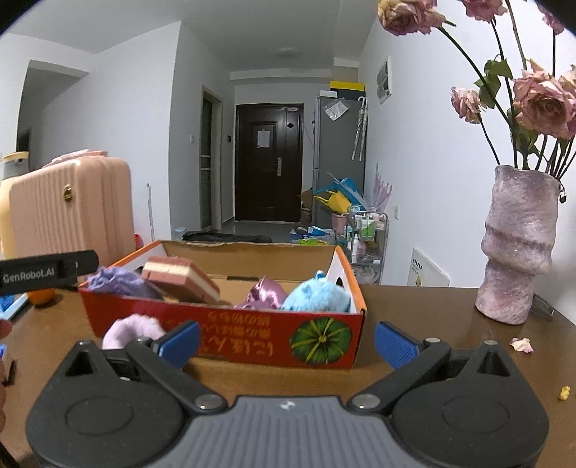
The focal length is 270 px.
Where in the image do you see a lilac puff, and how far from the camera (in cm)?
(131, 329), 22.4 cm

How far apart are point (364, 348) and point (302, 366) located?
8.2 centimetres

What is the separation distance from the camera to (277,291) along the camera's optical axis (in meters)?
0.312

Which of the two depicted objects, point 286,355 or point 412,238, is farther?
point 412,238

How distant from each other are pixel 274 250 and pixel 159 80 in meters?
2.761

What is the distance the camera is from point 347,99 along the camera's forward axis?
249.0 centimetres

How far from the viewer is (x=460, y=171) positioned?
0.817 metres

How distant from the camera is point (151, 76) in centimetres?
203.5

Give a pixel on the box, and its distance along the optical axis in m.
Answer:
(223, 338), 0.251 m

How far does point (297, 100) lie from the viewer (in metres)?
3.989

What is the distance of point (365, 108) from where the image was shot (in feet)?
7.995

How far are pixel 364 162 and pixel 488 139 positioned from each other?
8.394 feet

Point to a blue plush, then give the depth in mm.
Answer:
[317,297], 244 mm

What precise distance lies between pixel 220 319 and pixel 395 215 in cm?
164.7

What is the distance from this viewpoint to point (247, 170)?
14.685 ft

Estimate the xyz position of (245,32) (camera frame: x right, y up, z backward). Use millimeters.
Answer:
(-524, 2729, -2320)

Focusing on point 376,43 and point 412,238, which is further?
point 376,43

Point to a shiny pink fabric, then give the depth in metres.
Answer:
(265, 293), 0.308 metres

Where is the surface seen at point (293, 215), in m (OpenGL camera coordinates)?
(0.075, 0.796, -4.708)

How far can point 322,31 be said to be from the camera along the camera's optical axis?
2264 millimetres

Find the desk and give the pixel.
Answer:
(432, 317)
